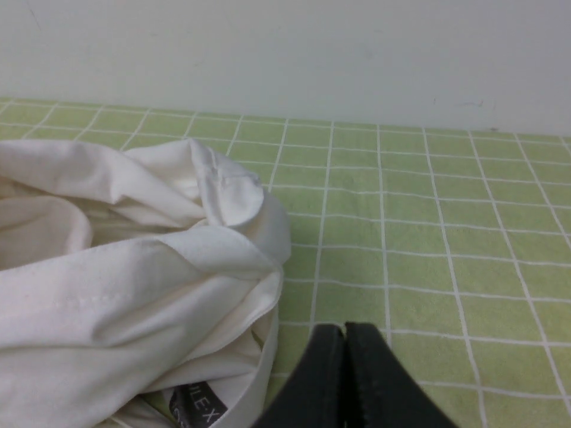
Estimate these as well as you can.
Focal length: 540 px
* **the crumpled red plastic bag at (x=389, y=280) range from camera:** can't see any crumpled red plastic bag
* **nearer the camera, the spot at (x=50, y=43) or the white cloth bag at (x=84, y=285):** the white cloth bag at (x=84, y=285)
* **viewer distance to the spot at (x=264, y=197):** 32 centimeters
